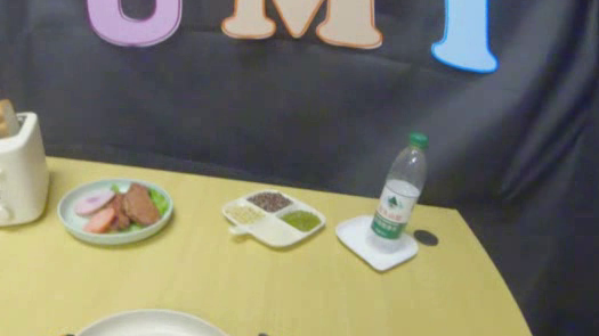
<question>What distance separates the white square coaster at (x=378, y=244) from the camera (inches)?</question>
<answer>Roughly 24.9 in.</answer>
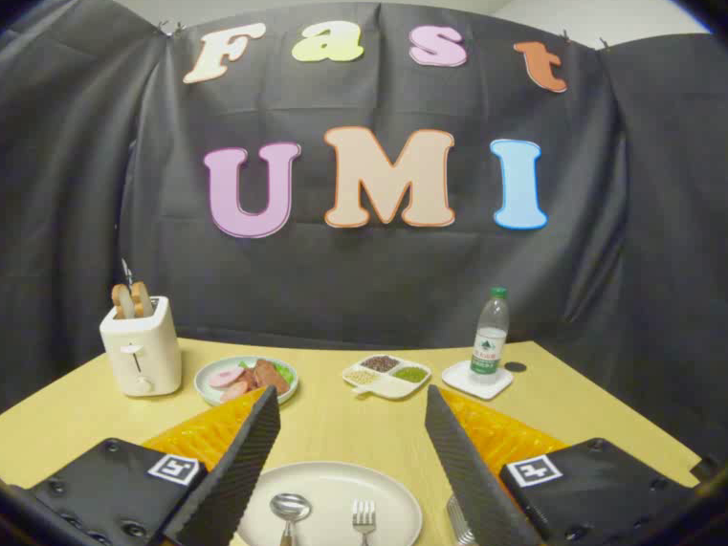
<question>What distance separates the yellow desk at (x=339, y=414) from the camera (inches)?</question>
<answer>Roughly 19.7 in.</answer>
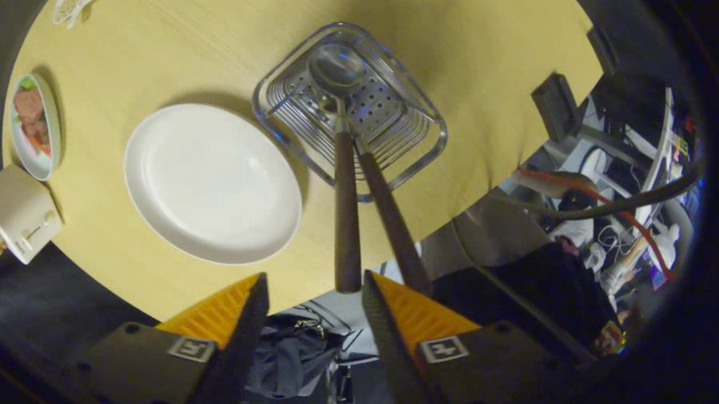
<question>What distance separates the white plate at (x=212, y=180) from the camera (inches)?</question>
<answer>Roughly 9.6 in.</answer>
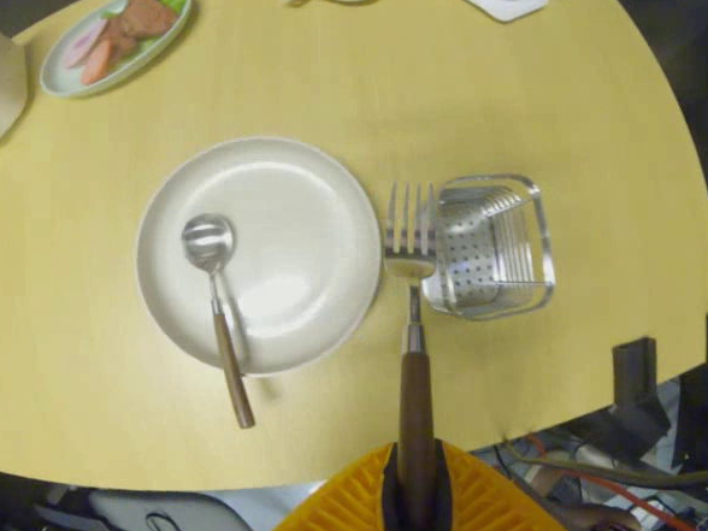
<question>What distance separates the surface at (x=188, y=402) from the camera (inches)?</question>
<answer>Roughly 12.5 in.</answer>
